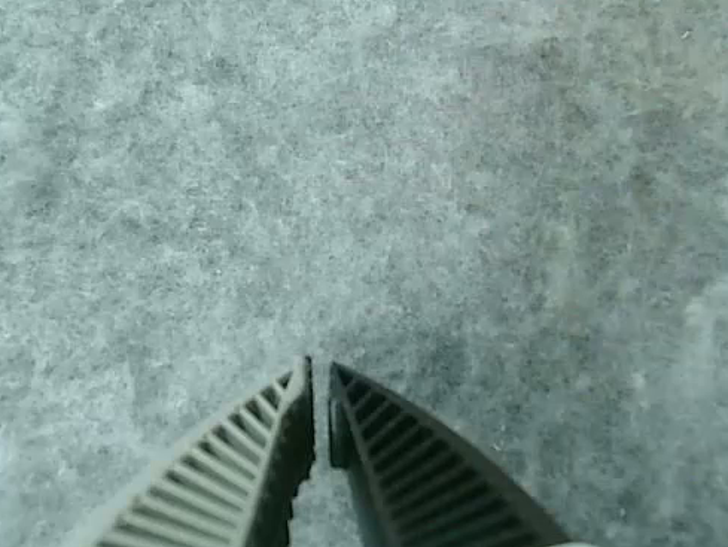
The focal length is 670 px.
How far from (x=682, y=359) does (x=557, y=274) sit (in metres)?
0.035

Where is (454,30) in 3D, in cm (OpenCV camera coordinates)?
(2.4, -6.5, 18.0)

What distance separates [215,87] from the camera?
176 mm

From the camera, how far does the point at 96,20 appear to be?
0.182m

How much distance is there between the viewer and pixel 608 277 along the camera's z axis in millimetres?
162

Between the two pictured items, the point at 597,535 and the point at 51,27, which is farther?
the point at 51,27

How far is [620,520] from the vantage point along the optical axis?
5.80 inches

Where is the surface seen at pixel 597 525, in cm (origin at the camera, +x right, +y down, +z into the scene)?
(5.2, 5.6, 14.7)

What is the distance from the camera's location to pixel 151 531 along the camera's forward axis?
8.4 cm

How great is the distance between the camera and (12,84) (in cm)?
17.8

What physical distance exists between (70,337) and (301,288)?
5.5 centimetres

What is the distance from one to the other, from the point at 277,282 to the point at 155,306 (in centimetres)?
2.9

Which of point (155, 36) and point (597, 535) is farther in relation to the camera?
point (155, 36)

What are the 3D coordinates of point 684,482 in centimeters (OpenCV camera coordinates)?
(7.2, 4.7, 14.9)

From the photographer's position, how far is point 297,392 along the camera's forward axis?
0.117 metres

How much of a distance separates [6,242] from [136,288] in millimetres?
34

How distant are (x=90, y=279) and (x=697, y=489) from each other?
0.149m

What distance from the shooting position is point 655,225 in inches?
6.49

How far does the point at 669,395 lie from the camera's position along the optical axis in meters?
0.154

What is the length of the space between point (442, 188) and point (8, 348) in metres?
0.110
